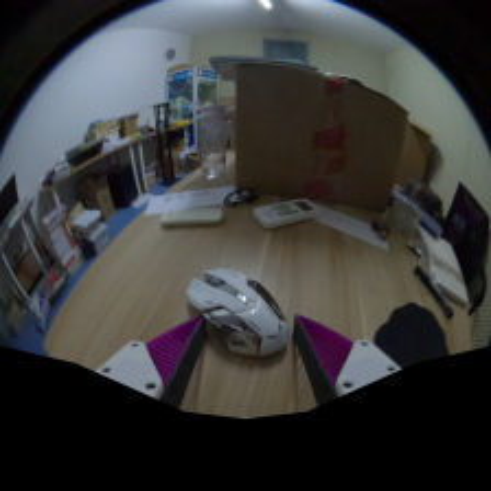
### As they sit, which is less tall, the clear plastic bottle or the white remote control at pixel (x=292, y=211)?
white remote control

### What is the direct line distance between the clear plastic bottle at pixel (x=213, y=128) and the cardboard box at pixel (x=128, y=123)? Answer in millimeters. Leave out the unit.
2224

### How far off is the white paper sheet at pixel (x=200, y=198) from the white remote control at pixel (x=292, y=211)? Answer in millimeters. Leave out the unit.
212

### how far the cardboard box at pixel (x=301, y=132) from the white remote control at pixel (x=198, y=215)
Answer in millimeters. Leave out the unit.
268

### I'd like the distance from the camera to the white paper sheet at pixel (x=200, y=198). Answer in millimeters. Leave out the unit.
428

